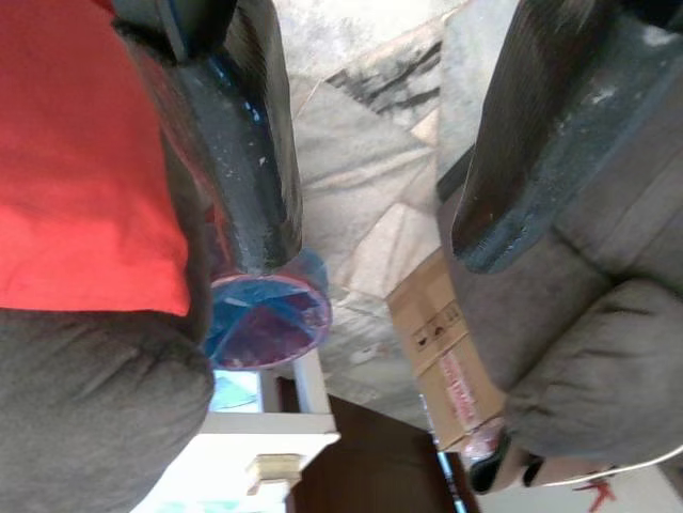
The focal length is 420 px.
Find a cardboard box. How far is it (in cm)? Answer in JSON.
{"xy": [461, 395], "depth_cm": 91.0}
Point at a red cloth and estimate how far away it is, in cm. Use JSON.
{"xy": [93, 241], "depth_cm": 26.4}
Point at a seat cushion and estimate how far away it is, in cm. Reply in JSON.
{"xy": [601, 400], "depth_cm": 51.4}
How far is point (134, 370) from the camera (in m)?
0.30
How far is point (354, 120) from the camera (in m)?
0.79
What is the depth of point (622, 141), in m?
0.06
